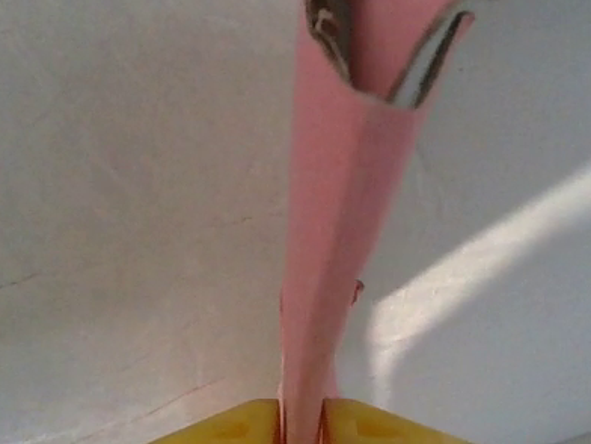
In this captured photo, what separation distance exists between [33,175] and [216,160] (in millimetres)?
32

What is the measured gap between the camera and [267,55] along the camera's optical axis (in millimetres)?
112

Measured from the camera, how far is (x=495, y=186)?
0.143 m

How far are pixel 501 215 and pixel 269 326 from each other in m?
0.064

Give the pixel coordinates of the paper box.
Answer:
(336, 198)

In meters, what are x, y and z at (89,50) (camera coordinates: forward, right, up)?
(0.099, -0.035, 0.029)

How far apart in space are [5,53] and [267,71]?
4.5 centimetres

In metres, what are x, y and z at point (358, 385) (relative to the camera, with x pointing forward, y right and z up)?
(0.139, 0.015, -0.038)

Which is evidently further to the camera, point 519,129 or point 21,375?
point 519,129

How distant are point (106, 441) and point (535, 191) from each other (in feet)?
0.377

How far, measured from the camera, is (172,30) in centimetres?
10.4

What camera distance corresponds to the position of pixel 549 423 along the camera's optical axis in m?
0.171

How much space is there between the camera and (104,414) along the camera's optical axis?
117mm

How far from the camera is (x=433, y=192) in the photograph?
136 millimetres

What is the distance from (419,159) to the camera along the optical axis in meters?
0.132

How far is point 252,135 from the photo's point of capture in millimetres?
114

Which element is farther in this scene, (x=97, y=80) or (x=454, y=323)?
(x=454, y=323)

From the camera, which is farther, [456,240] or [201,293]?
[456,240]
